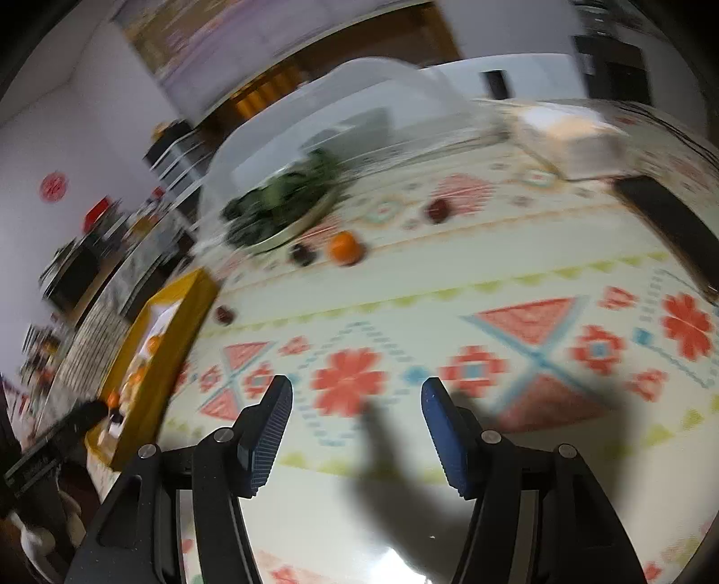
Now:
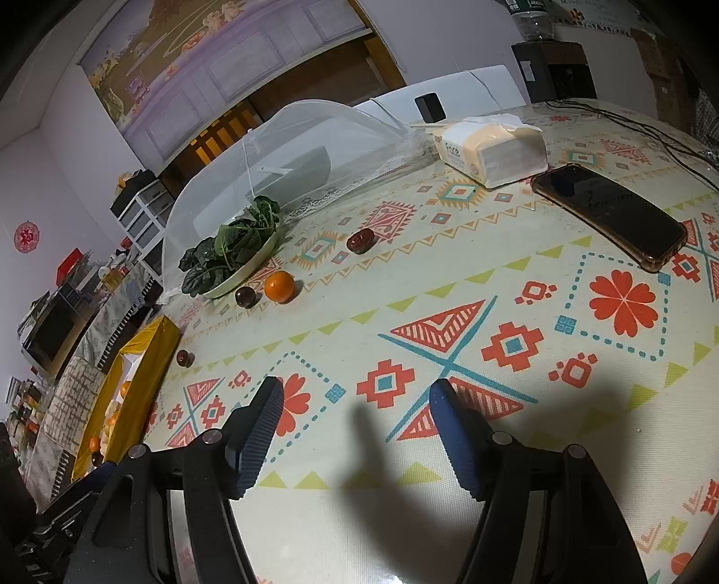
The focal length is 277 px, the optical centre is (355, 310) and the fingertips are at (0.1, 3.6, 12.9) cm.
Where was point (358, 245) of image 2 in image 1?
[436, 215]
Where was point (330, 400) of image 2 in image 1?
[409, 382]
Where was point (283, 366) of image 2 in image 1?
[350, 337]
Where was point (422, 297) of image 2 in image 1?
[509, 282]
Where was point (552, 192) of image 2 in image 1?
[631, 199]
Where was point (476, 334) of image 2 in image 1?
[565, 331]
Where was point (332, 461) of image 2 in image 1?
[414, 451]
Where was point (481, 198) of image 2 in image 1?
[561, 188]
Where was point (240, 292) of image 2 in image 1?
[296, 248]
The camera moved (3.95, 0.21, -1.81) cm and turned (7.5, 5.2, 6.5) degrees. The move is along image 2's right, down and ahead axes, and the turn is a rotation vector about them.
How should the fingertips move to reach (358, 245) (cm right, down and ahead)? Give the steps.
Same point in image 1: (436, 215)
Lens distortion: too large to triangulate
Estimated depth ≈ 26.6 cm
Right of the camera = (x − centre x) × depth ÷ focal length = (358 − 355) × 26.6 ÷ 277 = 0.3 cm
Down from the camera = (y − centre y) × depth ÷ focal length = (245 − 310) × 26.6 ÷ 277 = -6.2 cm
Offset = (right, down, depth) − fingertips = (0.3, -6.2, 26.6) − (0.1, 3.6, 12.9) = (0.2, -9.8, 13.7) cm
If I closed now, would that point be between the fingertips? no
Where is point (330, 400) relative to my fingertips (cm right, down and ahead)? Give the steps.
Same point in image 1: (409, 382)
Lens distortion: small
With the camera's turn undone = (409, 382) rotated by (-7.5, -5.2, -6.5) degrees = (395, 415)
Parallax in x = 395 − 330 = 65 px
Pixels from centre = 395 − 355 = 40 px
Depth = (focal length × move right − pixels from centre × move ahead) ÷ parallax = (277 × 3.95 − 40 × (-1.81)) ÷ 65 = (1094.15 − (-72.4)) ÷ 65 = 1166.55 ÷ 65 = 17.9 cm
Right of the camera ≈ -1.7 cm
Down from the camera ≈ 6.0 cm
Offset = (right, down, depth) − fingertips = (-1.7, 6.0, 17.9) − (0.1, 3.6, 12.9) = (-1.8, 2.4, 5.0) cm
If I closed now, would that point be between the fingertips? no
